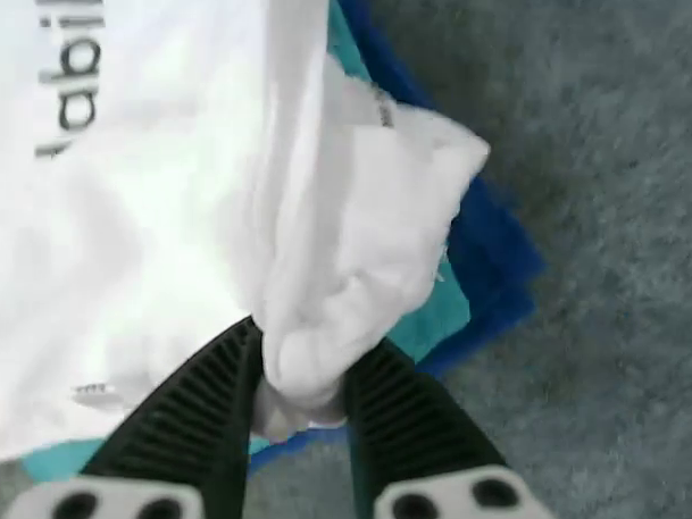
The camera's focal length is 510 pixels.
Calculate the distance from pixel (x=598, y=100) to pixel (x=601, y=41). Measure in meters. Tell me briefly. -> Somewhere around 0.022m.
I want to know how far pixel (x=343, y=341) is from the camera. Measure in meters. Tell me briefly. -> Depth: 0.111m.
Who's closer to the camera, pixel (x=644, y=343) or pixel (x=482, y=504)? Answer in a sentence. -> Pixel (x=482, y=504) is closest.
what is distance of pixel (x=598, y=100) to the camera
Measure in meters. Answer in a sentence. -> It's about 0.201m away.
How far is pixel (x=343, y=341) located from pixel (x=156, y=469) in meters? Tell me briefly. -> approx 0.045m
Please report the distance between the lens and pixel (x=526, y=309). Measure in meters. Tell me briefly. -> Roughly 0.200m from the viewpoint.
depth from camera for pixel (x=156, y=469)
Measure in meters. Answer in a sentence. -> The camera is 0.082m from pixel (x=156, y=469).
